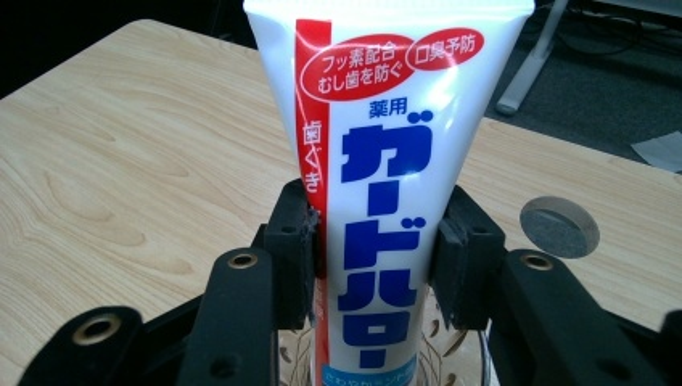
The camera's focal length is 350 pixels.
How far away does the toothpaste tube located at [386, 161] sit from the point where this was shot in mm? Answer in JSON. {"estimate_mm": 76}
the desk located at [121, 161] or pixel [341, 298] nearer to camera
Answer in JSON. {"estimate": "pixel [341, 298]"}
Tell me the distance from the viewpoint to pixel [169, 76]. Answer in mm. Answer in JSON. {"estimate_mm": 381}
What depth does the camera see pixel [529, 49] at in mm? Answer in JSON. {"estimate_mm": 1398}
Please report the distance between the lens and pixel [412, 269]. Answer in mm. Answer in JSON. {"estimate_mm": 86}
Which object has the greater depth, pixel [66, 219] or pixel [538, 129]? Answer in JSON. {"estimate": "pixel [538, 129]"}
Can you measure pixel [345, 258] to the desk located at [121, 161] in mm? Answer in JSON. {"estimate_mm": 301}
